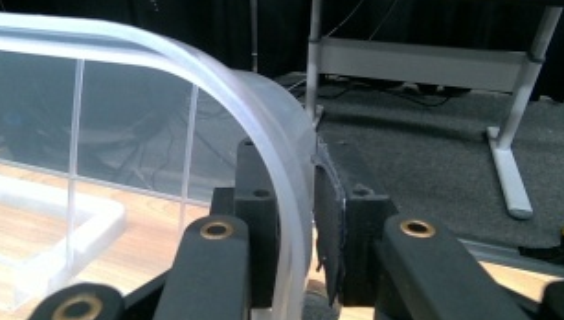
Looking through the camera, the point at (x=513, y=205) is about 4.4 feet away.
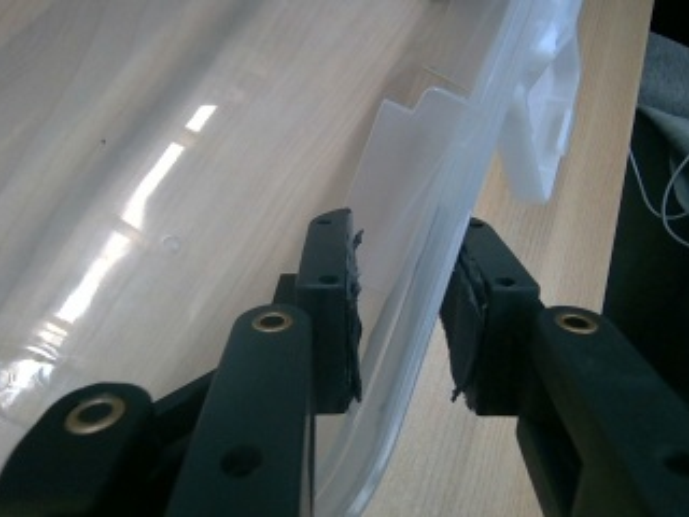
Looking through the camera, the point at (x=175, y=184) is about 0.6 feet away.
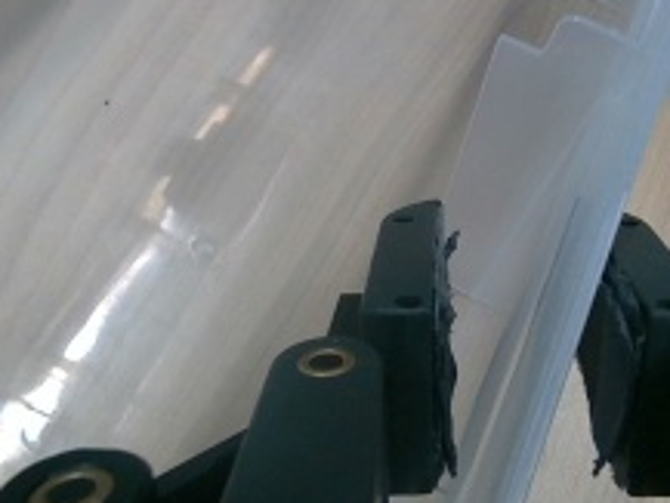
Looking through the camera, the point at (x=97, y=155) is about 0.6 feet away.
